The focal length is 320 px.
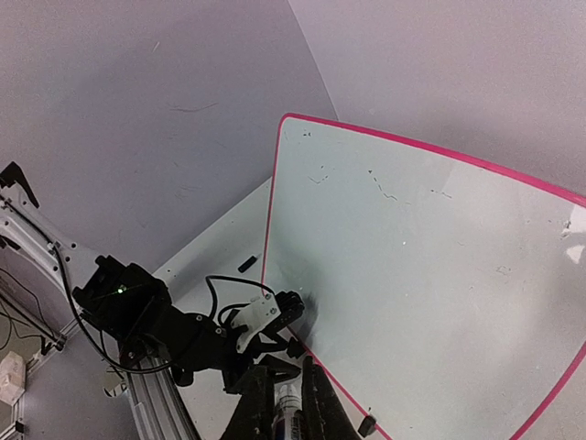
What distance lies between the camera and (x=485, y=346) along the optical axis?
0.193 meters

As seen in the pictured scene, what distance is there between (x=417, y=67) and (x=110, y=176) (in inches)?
28.74

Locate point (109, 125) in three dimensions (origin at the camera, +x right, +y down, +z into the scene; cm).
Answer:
(-40.4, -21.9, 62.1)

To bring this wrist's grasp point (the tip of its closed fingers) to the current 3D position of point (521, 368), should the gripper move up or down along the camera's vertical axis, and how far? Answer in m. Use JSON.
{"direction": "down", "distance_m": 0.054}

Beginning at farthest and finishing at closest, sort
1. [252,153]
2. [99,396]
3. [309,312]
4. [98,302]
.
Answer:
[252,153] > [99,396] > [309,312] > [98,302]

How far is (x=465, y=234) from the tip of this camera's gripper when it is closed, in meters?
0.178

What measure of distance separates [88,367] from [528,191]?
2.748ft

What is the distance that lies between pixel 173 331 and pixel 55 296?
0.653 meters

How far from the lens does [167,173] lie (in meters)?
0.735

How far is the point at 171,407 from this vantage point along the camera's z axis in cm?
44.0

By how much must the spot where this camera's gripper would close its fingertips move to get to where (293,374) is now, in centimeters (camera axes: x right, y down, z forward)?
(0.7, 15.2, 29.0)

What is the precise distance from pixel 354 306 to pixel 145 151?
60.4cm

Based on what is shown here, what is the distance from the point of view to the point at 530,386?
156 millimetres

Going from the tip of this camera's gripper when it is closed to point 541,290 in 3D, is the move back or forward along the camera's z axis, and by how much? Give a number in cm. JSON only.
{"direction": "forward", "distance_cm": 6.2}

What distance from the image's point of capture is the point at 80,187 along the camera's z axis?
2.060 ft

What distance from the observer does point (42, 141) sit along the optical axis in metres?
0.546

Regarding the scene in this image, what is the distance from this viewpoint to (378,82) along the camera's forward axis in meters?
0.704

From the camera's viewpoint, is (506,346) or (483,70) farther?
(483,70)

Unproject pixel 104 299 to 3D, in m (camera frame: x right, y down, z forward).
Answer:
(-0.192, 0.083, 0.290)

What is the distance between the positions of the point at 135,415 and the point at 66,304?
16.78 inches

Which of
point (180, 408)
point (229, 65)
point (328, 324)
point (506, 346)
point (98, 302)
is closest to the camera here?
point (506, 346)

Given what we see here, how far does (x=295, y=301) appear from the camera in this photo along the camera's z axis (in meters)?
0.354

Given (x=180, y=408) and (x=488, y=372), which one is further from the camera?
(x=180, y=408)

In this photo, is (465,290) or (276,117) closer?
(465,290)

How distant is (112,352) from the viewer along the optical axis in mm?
591

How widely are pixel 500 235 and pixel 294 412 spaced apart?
7.31 inches

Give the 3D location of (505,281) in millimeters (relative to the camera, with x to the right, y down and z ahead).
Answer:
(152, 42, 180)
